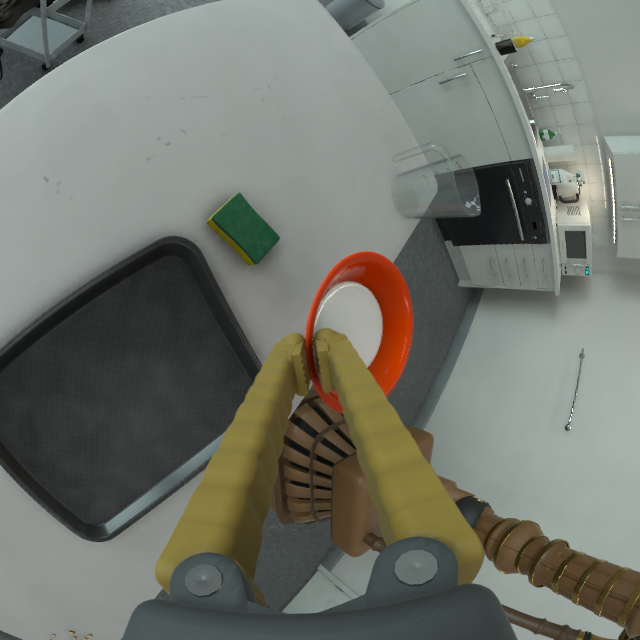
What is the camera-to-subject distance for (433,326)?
211.3 centimetres

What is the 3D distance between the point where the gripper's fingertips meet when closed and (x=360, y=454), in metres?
0.128

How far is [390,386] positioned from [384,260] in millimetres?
131

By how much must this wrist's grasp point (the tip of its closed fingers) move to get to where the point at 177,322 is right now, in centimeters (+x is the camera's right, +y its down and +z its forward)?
(-15.8, -2.7, 7.6)

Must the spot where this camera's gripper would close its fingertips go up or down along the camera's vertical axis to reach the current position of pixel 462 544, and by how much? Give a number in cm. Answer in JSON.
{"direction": "down", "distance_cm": 2.1}

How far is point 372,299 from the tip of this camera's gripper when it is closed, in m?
0.108

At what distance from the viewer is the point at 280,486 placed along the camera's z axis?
0.927 meters

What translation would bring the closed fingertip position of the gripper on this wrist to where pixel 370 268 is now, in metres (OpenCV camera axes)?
(0.055, -0.079, 0.043)

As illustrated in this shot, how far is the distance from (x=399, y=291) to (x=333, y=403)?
138mm

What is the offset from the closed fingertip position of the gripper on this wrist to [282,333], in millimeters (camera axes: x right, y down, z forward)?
(-46, -11, 171)

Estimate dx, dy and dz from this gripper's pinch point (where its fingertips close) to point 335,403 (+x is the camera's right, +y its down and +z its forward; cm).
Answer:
(1.9, 4.2, 1.0)

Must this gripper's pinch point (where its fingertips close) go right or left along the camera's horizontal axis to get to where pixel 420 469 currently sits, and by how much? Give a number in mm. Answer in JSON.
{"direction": "right", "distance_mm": 36}

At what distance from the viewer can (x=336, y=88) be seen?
417 mm

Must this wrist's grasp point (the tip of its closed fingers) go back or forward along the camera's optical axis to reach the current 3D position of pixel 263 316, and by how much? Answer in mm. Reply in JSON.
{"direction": "forward", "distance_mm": 150}

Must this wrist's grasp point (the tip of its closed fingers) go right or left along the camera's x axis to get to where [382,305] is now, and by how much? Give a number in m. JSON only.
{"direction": "right", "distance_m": 0.075}

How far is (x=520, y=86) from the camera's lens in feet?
3.548

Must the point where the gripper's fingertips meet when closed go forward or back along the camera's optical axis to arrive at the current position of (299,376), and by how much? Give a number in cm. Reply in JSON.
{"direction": "back", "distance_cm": 3.5}

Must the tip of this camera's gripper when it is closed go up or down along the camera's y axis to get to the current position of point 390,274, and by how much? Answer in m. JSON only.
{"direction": "up", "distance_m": 0.076}

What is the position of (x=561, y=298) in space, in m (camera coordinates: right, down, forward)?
(2.086, -0.186, 1.899)

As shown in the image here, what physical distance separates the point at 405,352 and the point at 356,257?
5.09 inches
